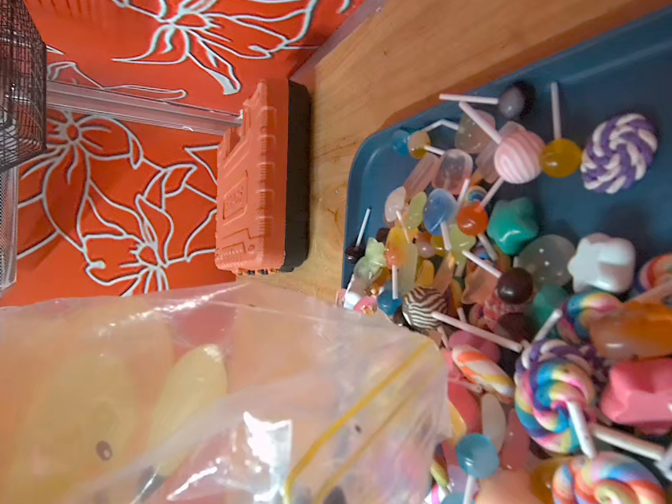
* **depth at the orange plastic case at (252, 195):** 0.460 meters
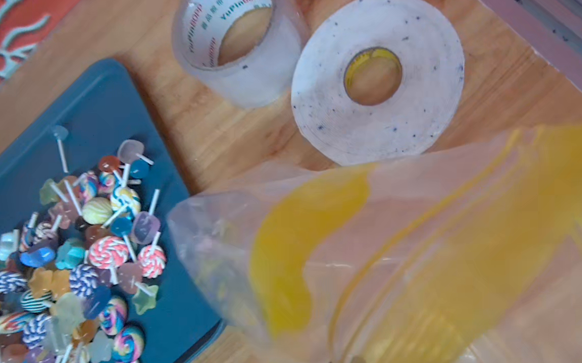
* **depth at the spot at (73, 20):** 0.420 meters
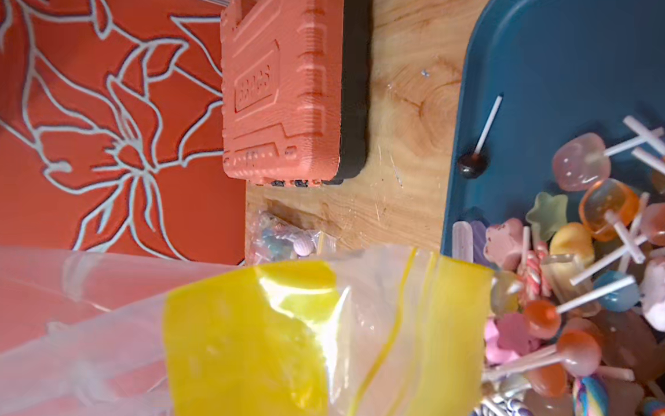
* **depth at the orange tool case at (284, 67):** 0.338 meters
